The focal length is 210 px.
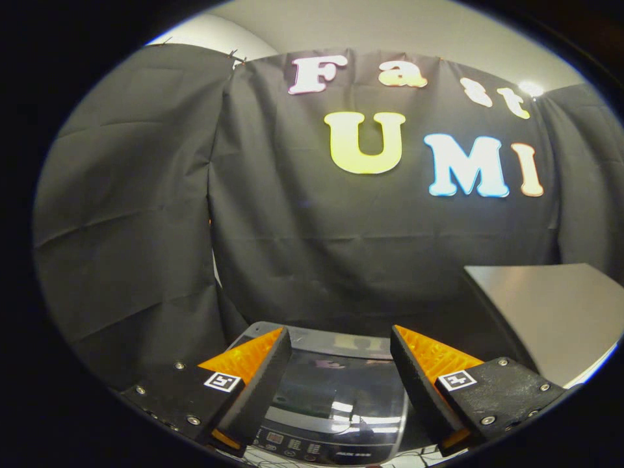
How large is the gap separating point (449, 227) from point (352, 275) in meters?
0.45

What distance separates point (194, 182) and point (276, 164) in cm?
33.6

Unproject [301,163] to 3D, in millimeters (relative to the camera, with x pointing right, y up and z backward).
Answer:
(-49, 315, -793)

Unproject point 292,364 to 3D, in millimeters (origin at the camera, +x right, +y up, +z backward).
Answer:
(-51, -299, -354)

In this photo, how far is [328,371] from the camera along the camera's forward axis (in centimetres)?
32.5

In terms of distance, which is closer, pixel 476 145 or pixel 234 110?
pixel 476 145

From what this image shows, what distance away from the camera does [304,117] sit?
779 mm

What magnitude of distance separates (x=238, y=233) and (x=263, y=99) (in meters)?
0.69

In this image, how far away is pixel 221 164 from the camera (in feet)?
2.54

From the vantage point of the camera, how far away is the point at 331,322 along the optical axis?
2.770ft

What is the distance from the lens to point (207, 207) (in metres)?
0.77

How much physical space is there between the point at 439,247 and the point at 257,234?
72.7cm

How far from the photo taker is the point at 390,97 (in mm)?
713

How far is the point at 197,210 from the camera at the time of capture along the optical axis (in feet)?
2.38

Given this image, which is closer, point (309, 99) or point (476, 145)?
point (476, 145)

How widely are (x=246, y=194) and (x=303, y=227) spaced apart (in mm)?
273

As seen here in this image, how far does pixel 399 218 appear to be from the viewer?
0.77m

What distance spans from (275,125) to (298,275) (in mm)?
721

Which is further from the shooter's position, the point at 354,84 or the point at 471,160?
the point at 354,84

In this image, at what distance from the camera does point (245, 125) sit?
767mm

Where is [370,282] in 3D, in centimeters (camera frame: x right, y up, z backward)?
(22.9, -22.3, -80.9)
